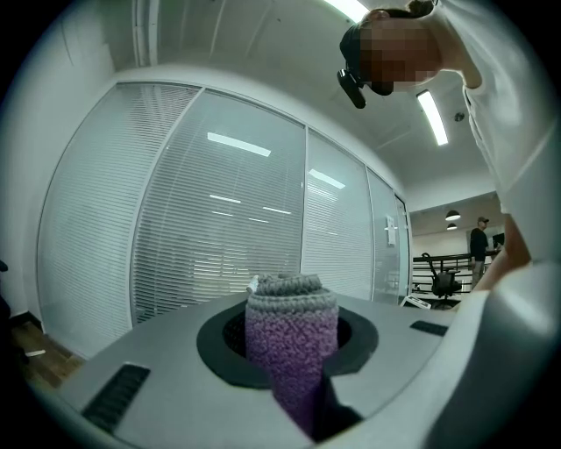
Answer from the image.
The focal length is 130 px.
Could you work out the distance between the surface at (176, 118) and the surface at (381, 161)?

Close to 3.14 metres.

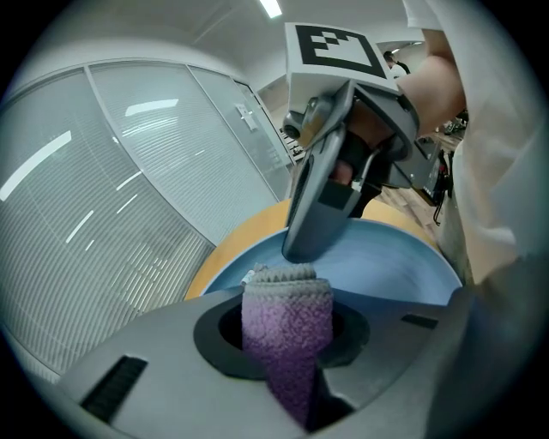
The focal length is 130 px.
Could you work out the distance between the surface at (286, 177) and the surface at (238, 131)?

Close to 1.31 metres.

